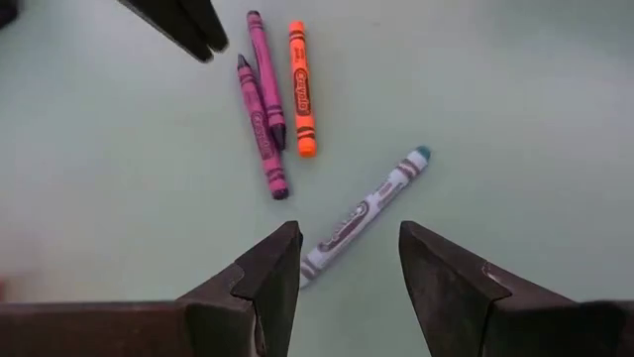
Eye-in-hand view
Suppose you tipped the photo onto its side so its top edge faced right. Which of the blue-grey paper-wrapped crayon at (365, 214) or the orange crayon at (300, 88) would sit nearer the left edge? Answer in JSON.
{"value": "the blue-grey paper-wrapped crayon"}
If you crop this photo from the bottom edge upward, is the blue-grey paper-wrapped crayon at (365, 214) the last of the two to be cut away, compared with the orange crayon at (300, 88)? Answer in JSON.
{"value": "no"}
